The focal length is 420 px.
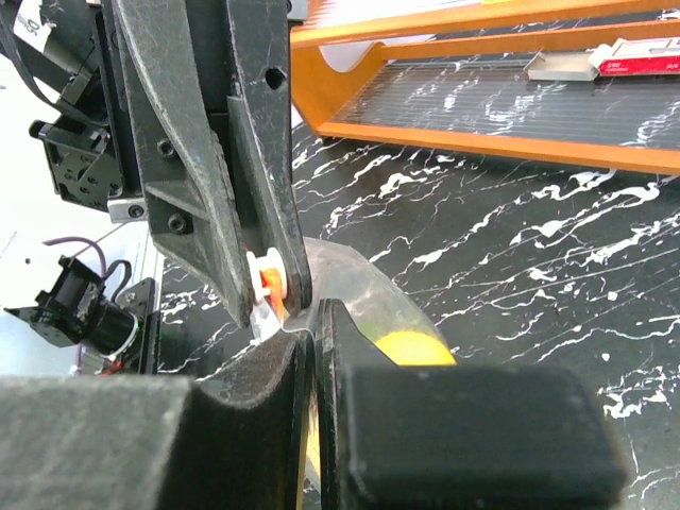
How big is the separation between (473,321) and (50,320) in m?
0.445

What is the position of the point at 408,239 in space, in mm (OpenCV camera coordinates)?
(70, -20, 433)

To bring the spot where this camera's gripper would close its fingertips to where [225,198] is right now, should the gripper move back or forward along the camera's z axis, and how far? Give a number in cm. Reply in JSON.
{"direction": "back", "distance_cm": 2.7}

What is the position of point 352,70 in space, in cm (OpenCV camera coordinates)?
(1.7, -28.0, 62.0)

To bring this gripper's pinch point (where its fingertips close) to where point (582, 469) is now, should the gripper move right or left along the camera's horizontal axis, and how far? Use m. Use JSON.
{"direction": "right", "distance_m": 0.025}

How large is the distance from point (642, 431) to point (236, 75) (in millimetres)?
144

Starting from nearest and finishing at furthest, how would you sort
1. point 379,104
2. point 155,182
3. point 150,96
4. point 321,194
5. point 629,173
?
point 150,96, point 155,182, point 629,173, point 321,194, point 379,104

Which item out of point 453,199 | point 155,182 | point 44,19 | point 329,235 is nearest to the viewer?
point 155,182

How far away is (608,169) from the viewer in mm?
370

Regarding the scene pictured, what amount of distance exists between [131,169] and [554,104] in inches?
17.07

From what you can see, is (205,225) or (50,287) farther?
(50,287)

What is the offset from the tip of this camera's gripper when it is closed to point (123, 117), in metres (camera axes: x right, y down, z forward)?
(-0.077, -0.072, 0.014)

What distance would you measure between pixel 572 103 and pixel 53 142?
0.459 m

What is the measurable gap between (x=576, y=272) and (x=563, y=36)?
0.302 meters

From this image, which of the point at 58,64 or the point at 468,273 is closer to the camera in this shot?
the point at 58,64

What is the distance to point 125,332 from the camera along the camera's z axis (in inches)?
20.85

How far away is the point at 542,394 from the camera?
1.30 inches

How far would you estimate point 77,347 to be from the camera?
604 millimetres

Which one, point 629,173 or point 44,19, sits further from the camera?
point 629,173

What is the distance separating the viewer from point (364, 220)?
48.0 centimetres

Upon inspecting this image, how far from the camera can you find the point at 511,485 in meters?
0.029

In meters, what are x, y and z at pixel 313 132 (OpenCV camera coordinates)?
(-0.039, -0.183, 0.603)

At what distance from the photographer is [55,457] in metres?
0.029

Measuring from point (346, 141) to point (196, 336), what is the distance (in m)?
0.329

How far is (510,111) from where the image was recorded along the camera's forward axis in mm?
467

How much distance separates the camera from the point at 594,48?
1.468 feet

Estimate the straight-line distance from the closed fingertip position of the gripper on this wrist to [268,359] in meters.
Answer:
0.062
